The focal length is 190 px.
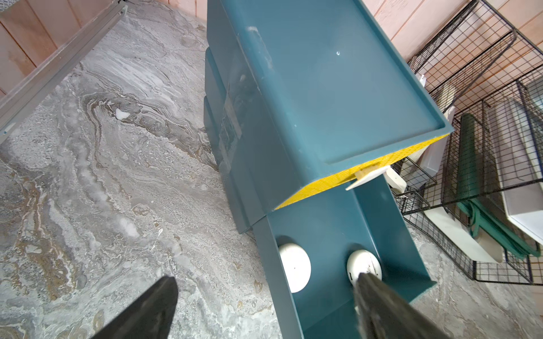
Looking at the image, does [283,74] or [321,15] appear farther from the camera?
[321,15]

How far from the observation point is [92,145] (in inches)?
11.22

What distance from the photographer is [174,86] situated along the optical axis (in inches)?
14.52

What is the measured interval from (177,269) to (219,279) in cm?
5.8

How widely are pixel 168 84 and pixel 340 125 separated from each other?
0.356 meters

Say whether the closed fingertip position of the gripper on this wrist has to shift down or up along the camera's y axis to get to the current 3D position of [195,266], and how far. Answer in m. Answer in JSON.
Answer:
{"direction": "down", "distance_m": 0.072}

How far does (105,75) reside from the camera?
0.333m

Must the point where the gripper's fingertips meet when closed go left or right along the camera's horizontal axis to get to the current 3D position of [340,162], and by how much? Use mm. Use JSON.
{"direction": "right", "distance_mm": 48}

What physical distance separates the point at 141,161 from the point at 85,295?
170 mm

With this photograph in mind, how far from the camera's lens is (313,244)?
0.852 feet

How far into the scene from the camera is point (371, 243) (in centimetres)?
28.9

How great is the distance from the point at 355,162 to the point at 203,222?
24.0cm

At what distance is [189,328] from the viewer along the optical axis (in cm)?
24.0

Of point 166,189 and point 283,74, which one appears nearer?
point 283,74

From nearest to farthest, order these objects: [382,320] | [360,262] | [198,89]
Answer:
[382,320]
[360,262]
[198,89]

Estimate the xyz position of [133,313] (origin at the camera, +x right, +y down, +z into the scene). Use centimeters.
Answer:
(-4.8, 4.8, 6.9)

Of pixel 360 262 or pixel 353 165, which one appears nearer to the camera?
pixel 353 165

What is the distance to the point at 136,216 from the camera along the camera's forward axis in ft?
0.881

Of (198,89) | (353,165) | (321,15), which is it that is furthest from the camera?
(198,89)

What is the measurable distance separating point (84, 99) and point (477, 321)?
82.4cm

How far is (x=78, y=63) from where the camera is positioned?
327mm

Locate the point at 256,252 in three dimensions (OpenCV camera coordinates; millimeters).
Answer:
(-16, 117, 300)

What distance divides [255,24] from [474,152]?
0.506 meters

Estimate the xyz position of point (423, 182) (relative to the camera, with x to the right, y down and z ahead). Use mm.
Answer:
(331, 17, 400)

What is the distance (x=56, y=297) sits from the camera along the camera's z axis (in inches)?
8.44

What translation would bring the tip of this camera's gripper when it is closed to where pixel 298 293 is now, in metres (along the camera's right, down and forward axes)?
(0.040, 0.090, 0.144)

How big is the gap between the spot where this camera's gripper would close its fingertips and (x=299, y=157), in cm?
6.9
